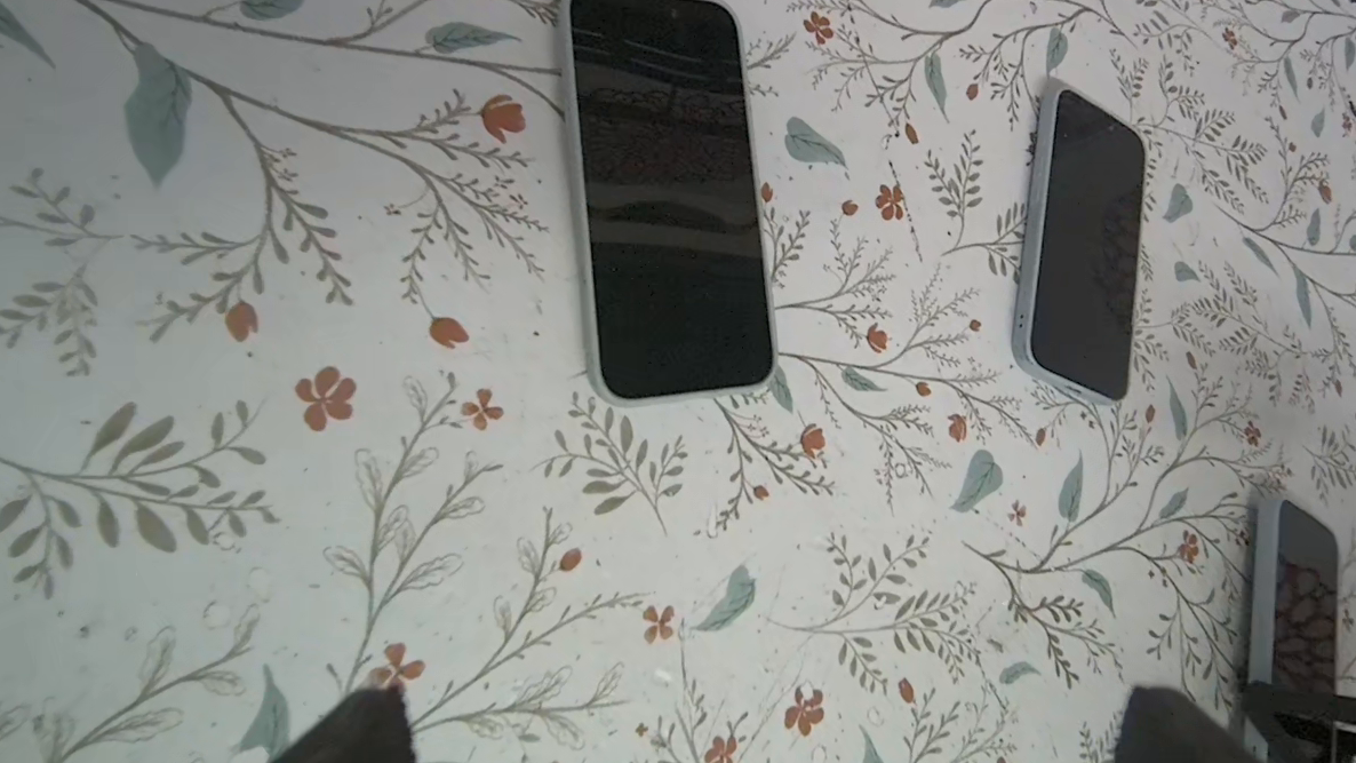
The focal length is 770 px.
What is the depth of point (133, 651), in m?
0.20
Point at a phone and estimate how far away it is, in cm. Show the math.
Location: (682, 334)
Endpoints: (575, 194), (756, 179)
Span in the image = √((756 - 575)² + (194 - 179)²) = 182 px
Actual span ≈ 7.1 cm
Depth = focal length · actual span / span in the image = 770 · 7.1 / 182 = 30.0 cm
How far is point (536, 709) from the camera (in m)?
0.25
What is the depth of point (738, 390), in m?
0.29
